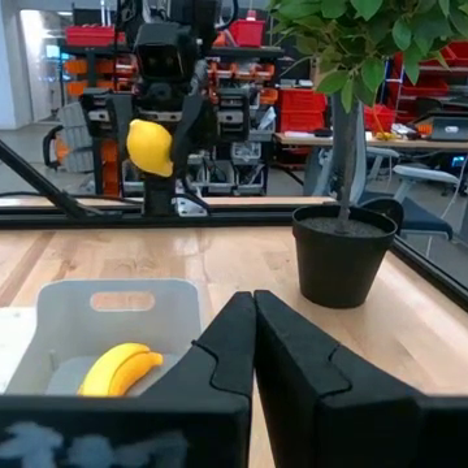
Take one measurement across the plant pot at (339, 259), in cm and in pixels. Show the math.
Physical span ≈ 9.4 cm
Opposite edges: (298, 256), (384, 256)
Apparent span = 384 - 298 = 86 px
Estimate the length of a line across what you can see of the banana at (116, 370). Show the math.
Physical span ≈ 3.3 cm
Opposite edges: (103, 355), (129, 386)
Apparent span = sqrt((129 - 103)^2 + (386 - 355)^2) = 40 px
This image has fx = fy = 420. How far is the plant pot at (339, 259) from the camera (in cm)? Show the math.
Depth = focal length * physical span / apparent span = 420 * 9.4 / 86 = 45.9 cm
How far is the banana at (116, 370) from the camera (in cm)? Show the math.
Depth = focal length * physical span / apparent span = 420 * 3.3 / 40 = 34.6 cm
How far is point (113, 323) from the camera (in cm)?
38.0
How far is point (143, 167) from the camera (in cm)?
40.5
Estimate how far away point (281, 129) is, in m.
2.56
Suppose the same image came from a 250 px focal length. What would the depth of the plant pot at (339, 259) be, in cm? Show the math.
Depth = focal length * physical span / apparent span = 250 * 9.4 / 86 = 27.3 cm
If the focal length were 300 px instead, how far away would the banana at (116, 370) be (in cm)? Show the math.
Depth = focal length * physical span / apparent span = 300 * 3.3 / 40 = 24.8 cm
